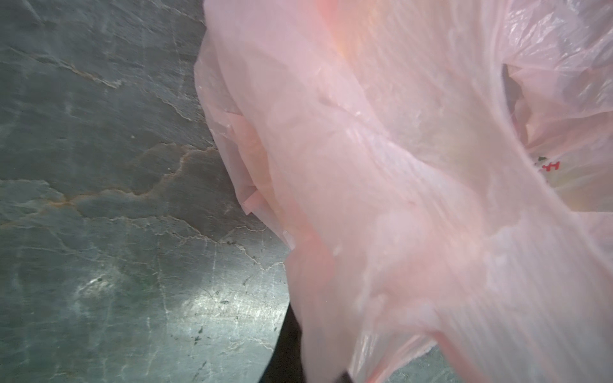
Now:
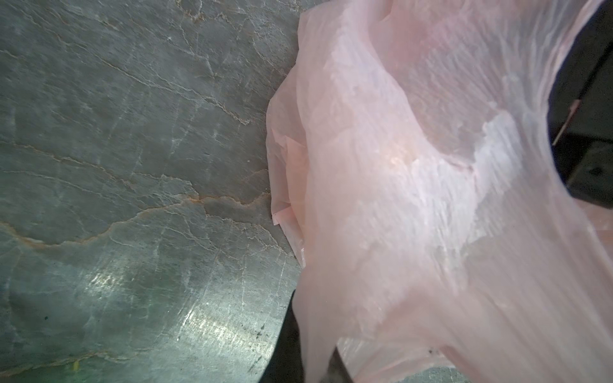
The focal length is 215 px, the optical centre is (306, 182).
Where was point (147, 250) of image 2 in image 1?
[0, 282]
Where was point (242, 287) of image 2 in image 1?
[163, 293]
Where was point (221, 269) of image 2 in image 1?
[125, 280]
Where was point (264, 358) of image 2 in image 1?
[211, 362]
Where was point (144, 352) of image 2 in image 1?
out of view
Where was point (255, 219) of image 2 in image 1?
[161, 209]
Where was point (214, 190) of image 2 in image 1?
[88, 184]
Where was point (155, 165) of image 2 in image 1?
out of view
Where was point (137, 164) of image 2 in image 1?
out of view
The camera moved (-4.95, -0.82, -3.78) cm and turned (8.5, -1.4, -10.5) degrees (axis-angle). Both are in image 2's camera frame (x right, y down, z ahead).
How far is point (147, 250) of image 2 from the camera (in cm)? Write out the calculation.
Same point in image 1: (0, 282)
Lens distortion: small
Corrected for the turn = (0, 282) rotated by (-8.5, 1.4, 10.5) degrees = (-19, 258)
Shift in x = -19 - 147 = -166 px
Pixels from centre = -19 - 306 = -325 px
Depth = (focal length · move right - pixels from centre · move ahead) / shift = (215 · (-4.95) - (-325) · (-3.78)) / (-166) = (-1064.25 - 1228.5) / (-166) = -2292.75 / (-166) = 13.8 cm
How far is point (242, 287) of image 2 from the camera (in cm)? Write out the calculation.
Same point in image 1: (163, 293)
Lens distortion: small, but non-square pixels can throw off triangulation
Depth ≈ 16.3 cm
